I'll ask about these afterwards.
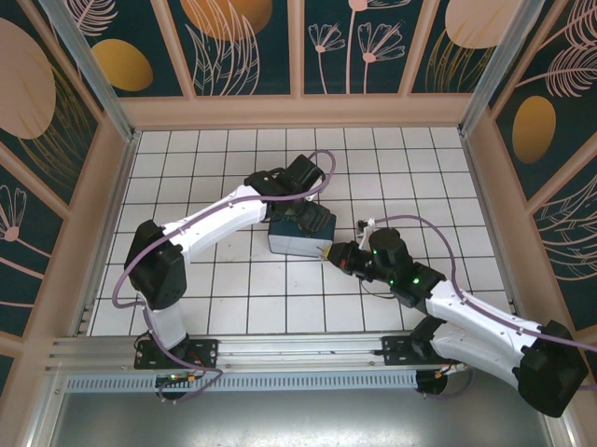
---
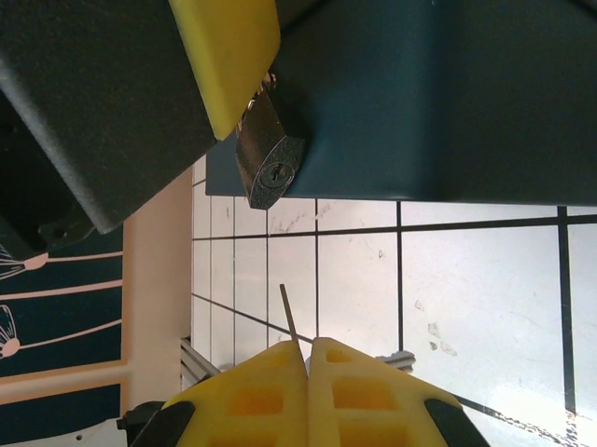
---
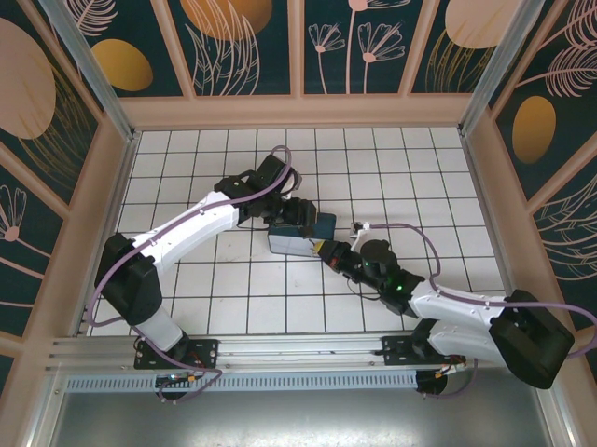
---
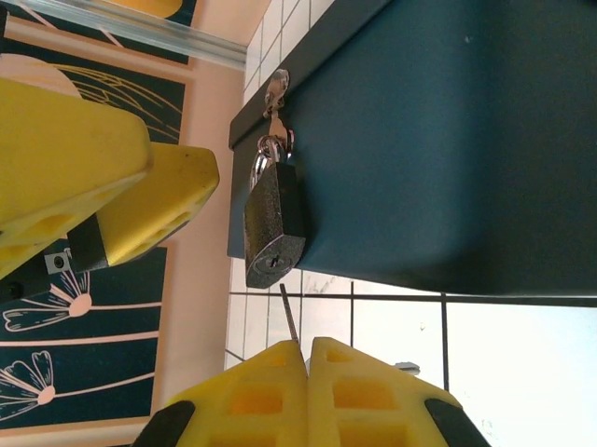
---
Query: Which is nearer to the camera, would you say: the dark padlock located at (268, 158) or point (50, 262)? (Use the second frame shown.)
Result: The dark padlock located at (268, 158).
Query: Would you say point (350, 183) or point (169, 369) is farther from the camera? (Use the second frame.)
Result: Point (169, 369).
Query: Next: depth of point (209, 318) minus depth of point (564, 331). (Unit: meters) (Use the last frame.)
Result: Approximately 0.552 m.
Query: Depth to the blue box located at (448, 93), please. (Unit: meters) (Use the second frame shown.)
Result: Approximately 0.085 m.
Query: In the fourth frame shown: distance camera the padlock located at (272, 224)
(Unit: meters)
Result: Approximately 0.106 m.
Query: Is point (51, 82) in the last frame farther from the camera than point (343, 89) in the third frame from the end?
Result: Yes.
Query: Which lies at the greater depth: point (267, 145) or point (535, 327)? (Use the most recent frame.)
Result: Point (535, 327).
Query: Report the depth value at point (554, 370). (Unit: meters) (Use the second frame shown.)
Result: Approximately 0.169 m.
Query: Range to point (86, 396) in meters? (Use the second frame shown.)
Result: Approximately 0.651 m.
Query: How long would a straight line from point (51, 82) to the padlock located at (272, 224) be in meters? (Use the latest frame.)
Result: Approximately 0.768 m.
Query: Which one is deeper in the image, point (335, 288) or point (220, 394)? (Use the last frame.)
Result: Point (335, 288).
